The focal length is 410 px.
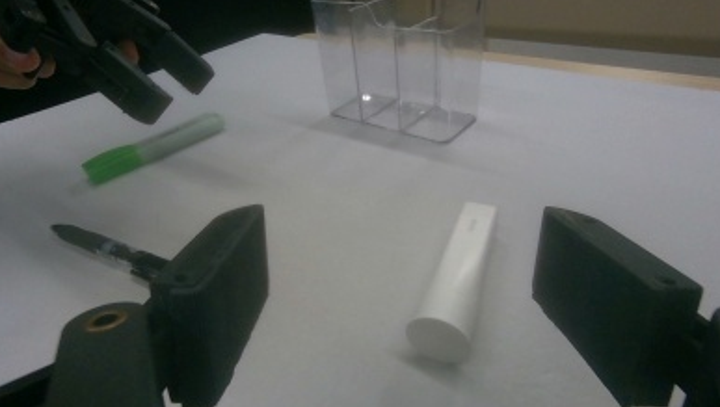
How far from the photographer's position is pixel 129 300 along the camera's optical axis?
0.714 feet

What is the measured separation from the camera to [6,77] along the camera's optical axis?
0.887ft

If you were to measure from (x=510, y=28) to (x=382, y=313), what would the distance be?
5.617 feet

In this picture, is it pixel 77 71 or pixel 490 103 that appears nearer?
pixel 77 71

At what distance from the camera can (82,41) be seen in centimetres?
20.9

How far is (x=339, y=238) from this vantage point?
24.3 cm

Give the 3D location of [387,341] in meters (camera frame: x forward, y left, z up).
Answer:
(0.183, -0.013, -0.062)

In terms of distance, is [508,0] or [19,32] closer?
[19,32]

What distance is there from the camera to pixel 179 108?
0.437 meters

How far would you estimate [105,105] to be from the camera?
0.467 metres

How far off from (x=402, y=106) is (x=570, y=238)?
0.838 ft

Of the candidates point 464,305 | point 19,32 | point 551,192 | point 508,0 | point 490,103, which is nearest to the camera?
point 464,305

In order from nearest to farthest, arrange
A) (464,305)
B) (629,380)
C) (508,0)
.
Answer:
(629,380), (464,305), (508,0)

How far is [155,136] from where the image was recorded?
1.156ft

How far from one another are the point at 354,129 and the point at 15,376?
0.894 feet

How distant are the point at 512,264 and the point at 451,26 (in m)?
0.206

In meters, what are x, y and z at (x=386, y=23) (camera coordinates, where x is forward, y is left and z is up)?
(0.342, -0.022, 0.153)

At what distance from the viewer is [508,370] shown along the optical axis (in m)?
0.166

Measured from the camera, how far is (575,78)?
0.402m

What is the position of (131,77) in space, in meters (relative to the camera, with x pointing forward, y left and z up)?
(0.219, 0.124, 0.069)

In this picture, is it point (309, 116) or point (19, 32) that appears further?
point (309, 116)

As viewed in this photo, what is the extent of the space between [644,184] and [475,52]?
5.83 inches

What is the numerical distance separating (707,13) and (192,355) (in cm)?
178.2
